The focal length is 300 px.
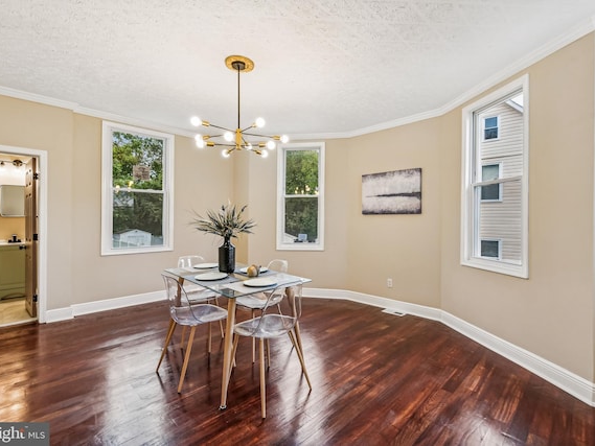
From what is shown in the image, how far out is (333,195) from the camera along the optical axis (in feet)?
15.9

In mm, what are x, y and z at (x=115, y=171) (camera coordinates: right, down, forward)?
(-2615, -740, 4403)

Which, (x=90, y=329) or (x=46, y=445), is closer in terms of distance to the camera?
(x=46, y=445)

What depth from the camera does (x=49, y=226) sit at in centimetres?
380

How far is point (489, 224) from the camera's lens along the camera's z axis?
313cm

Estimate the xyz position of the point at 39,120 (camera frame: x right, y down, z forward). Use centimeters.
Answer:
(-308, -123, 370)

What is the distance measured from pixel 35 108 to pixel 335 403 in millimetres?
4579

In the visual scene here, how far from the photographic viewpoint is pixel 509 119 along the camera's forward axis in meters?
2.95

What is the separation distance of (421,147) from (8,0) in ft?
13.4

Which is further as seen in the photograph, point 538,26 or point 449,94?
point 449,94

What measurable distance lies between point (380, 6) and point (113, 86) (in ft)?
9.50

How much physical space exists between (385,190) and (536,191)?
1991 millimetres

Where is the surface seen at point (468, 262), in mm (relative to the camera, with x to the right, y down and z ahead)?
(1961, 453, 3271)

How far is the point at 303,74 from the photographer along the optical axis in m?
2.93

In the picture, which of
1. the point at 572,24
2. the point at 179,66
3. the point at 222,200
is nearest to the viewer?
the point at 572,24

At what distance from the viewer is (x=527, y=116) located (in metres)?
2.55

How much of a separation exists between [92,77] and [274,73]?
6.20 ft

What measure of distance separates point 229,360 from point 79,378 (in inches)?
52.9

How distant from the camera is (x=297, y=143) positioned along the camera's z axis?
494 centimetres

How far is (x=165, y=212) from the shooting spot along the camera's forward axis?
483 cm

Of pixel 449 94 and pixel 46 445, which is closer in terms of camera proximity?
pixel 46 445

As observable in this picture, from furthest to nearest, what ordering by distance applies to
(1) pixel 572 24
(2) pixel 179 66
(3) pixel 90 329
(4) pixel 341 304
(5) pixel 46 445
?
(4) pixel 341 304
(3) pixel 90 329
(2) pixel 179 66
(1) pixel 572 24
(5) pixel 46 445

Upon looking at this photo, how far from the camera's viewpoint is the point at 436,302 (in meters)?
3.80
